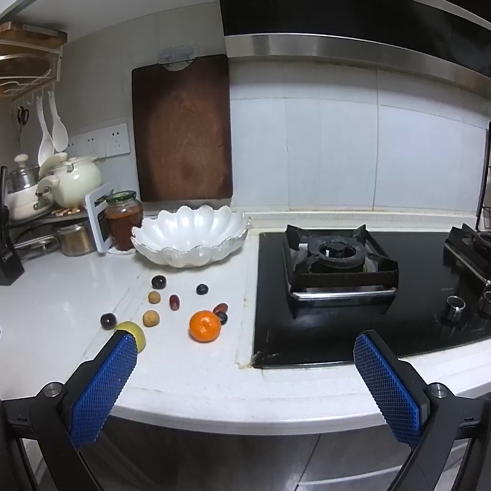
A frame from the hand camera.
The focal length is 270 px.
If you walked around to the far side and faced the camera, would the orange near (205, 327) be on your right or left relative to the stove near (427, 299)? right
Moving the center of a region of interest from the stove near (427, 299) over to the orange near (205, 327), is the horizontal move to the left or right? left
